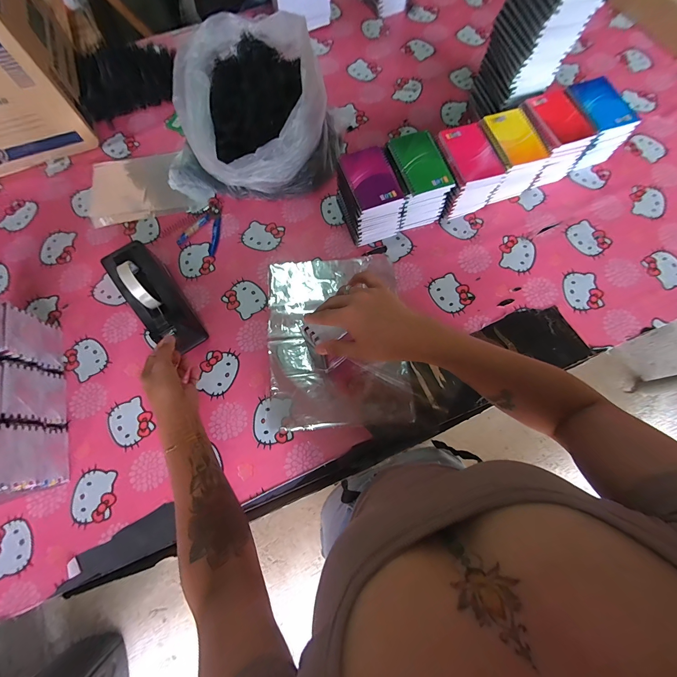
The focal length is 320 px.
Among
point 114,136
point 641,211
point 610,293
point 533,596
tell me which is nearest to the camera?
point 533,596

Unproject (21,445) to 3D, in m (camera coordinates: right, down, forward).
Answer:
(-0.471, 0.159, 0.473)

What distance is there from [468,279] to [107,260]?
0.676 metres

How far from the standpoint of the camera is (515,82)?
2.103ft

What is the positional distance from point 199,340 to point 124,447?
0.732 ft

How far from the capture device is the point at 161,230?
0.698m

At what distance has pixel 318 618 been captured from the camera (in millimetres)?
247

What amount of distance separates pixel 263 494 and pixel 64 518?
328 mm

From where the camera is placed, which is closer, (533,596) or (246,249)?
(533,596)

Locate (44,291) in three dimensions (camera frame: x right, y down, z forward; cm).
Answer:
(-60.8, -9.7, 65.8)

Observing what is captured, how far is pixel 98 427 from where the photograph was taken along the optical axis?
57.0cm

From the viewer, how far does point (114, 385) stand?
23.33 inches

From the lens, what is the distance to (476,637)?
6.92 inches

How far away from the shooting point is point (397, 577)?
8.56 inches

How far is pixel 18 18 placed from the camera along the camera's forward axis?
599mm

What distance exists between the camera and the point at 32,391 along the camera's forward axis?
0.525 m

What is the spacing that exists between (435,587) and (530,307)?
1.877 feet

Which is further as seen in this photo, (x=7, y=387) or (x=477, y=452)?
(x=477, y=452)

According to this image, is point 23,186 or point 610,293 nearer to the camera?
point 610,293

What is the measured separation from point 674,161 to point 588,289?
0.437 metres

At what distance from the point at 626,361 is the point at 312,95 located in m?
1.816

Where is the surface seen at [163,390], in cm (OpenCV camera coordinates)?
(-23.2, 6.9, 42.2)

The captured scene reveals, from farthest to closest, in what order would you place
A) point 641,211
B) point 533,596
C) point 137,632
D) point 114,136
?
point 137,632 > point 114,136 > point 641,211 > point 533,596
